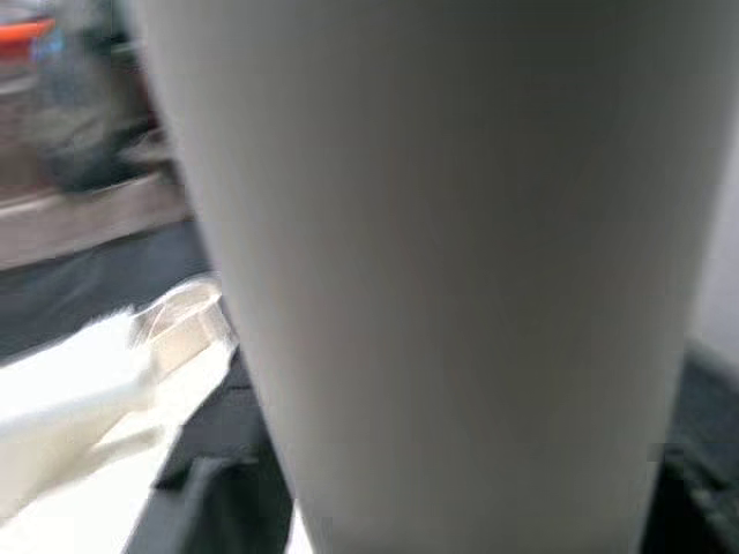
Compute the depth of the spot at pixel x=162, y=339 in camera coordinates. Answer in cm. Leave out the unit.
29.4

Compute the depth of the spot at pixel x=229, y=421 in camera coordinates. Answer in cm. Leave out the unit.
6.7

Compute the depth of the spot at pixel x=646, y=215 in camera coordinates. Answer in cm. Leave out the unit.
3.9

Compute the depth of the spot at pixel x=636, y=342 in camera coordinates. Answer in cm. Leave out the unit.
4.5

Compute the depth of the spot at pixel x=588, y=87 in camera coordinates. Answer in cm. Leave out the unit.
3.5

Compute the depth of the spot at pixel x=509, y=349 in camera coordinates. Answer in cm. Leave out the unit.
4.3

